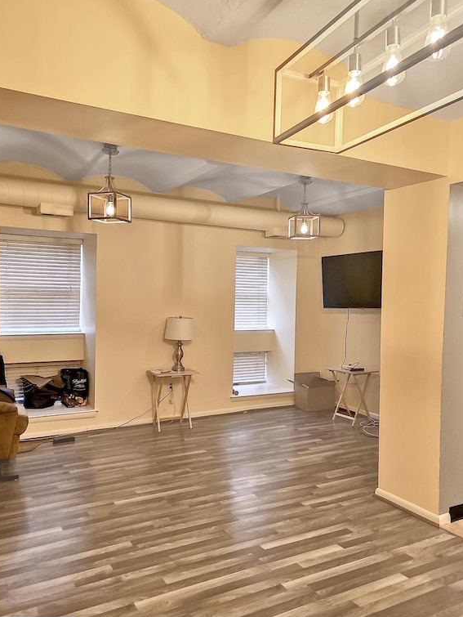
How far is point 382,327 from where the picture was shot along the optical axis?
3681mm

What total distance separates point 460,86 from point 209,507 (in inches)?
120

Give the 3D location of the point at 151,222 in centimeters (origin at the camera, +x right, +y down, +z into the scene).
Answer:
(-96, -103, 568)

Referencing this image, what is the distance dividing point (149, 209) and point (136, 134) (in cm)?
286

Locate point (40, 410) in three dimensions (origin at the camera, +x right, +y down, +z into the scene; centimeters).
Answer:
(-213, 114, 527)

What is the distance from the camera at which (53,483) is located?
386 centimetres

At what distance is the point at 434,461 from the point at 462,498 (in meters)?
0.40

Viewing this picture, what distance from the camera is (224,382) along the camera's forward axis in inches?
247

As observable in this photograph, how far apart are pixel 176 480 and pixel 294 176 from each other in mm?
3199

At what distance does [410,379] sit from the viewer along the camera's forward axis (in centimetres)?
345

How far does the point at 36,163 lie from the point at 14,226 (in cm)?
69

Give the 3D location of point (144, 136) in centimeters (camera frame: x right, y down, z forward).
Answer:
(-46, -90, 250)

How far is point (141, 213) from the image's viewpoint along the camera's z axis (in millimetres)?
5293

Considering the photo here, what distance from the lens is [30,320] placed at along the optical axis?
5618 millimetres

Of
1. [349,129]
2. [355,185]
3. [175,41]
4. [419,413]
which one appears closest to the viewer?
[349,129]

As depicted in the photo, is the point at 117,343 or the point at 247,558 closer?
the point at 247,558

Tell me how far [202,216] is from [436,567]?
4.12 meters

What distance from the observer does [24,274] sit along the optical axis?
18.3 ft

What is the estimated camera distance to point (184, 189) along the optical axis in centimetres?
590

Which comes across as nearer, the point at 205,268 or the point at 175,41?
the point at 175,41

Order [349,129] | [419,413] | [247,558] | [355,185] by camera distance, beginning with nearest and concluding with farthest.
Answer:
[349,129], [247,558], [419,413], [355,185]

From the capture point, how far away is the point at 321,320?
275 inches

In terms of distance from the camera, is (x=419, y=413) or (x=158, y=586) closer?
(x=158, y=586)
